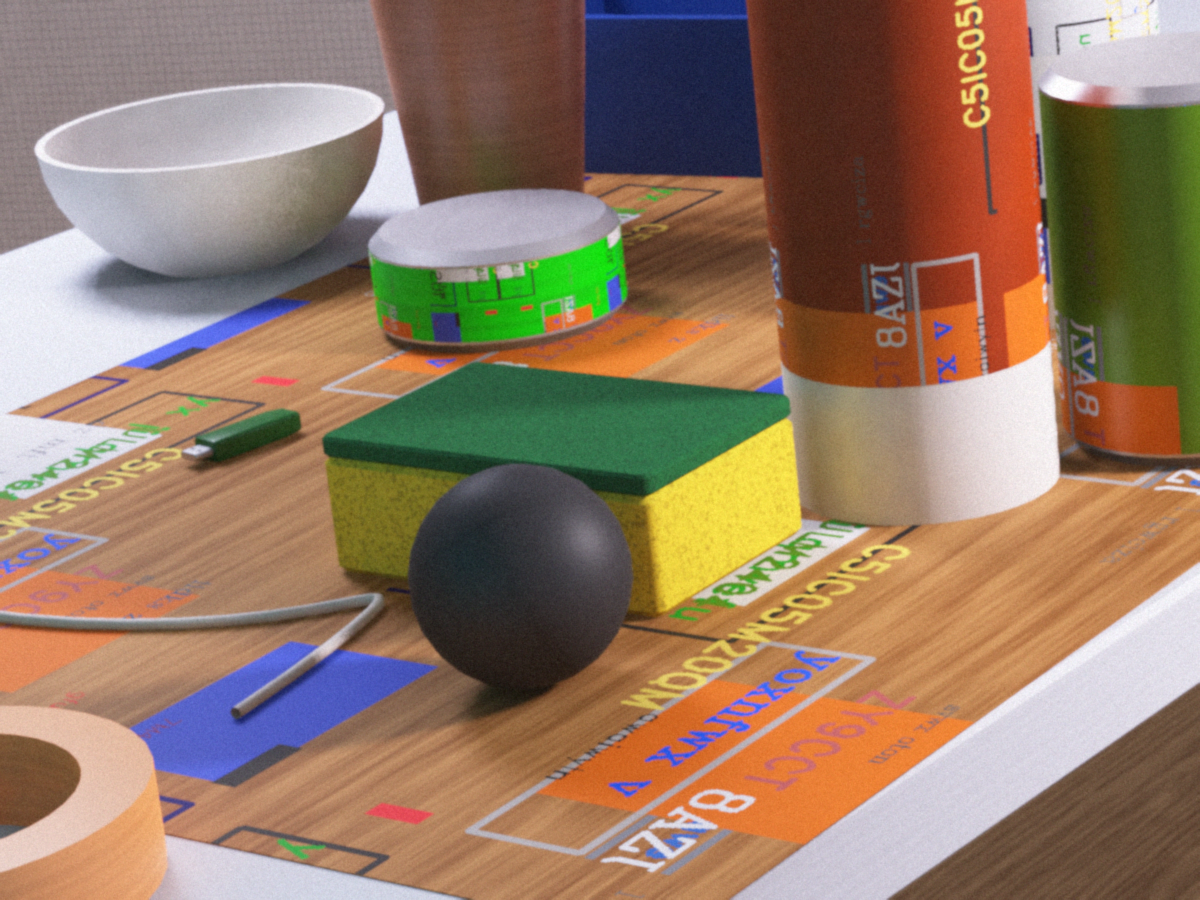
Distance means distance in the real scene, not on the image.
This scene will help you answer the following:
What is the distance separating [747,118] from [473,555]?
0.527m

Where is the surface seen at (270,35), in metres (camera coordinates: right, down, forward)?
(-0.365, -0.459, 4.224)

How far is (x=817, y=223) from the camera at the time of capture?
1.034 metres

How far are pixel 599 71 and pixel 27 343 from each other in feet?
0.855

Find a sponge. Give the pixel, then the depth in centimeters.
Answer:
(610,435), 102.6 centimeters

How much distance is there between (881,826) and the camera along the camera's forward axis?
2.907ft

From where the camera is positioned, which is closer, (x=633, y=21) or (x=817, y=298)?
(x=817, y=298)

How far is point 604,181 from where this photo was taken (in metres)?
1.461

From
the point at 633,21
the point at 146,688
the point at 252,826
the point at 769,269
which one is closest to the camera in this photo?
the point at 252,826

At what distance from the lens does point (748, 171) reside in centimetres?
144.2

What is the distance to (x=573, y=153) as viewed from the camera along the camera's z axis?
1.368 metres

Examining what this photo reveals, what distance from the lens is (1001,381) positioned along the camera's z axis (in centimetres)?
104.5

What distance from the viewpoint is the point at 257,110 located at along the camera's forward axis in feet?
4.782

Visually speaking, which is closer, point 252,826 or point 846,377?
point 252,826

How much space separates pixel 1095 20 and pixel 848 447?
20.6cm

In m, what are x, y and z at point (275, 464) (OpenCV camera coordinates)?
(-0.099, 0.004, 1.166)

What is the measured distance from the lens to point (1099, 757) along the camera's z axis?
3.232m

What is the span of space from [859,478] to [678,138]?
0.420 metres

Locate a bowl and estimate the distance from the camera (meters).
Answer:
(222, 197), 1.344 meters
